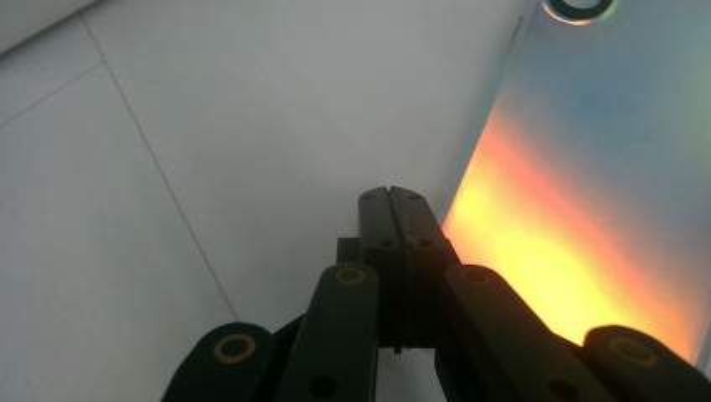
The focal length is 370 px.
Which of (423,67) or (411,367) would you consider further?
(423,67)

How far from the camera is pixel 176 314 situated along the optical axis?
0.12 meters

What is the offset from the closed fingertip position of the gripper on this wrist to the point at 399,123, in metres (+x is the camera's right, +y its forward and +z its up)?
(0.006, 0.010, 0.032)

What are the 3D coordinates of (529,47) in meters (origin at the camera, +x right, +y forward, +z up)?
(0.059, 0.123, 0.052)

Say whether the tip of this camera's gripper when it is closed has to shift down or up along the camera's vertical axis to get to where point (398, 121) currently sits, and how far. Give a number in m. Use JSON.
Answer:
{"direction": "up", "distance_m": 0.033}

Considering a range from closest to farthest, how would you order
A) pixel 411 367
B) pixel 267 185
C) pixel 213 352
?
pixel 213 352 < pixel 411 367 < pixel 267 185

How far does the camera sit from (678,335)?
10.1 cm

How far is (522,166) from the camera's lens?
11.5 centimetres

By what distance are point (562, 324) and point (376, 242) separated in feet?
0.21

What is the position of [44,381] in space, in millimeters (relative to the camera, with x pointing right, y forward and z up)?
(-99, 116, -58)

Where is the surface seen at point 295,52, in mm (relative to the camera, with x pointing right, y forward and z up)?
(-21, 132, 54)

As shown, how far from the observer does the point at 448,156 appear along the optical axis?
4.64 inches

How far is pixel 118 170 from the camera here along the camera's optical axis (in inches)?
5.07

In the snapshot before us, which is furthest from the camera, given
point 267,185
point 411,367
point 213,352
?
point 267,185

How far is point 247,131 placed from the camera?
0.416 feet

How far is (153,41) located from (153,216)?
0.07 meters

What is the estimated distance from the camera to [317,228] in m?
0.12

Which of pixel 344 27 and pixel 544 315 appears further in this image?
pixel 344 27

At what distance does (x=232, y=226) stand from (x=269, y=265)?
1.8 centimetres

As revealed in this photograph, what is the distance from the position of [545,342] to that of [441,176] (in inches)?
2.69

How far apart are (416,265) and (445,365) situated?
2.1cm

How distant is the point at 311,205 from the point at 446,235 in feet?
0.14

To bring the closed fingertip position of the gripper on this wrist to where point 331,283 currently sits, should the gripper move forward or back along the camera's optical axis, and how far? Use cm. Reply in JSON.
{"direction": "back", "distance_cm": 4.3}

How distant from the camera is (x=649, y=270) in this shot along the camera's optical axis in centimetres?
10.4

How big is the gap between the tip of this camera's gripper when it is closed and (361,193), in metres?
0.01

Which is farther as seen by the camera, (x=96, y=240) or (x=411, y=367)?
(x=96, y=240)

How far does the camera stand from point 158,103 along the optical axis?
0.435 feet
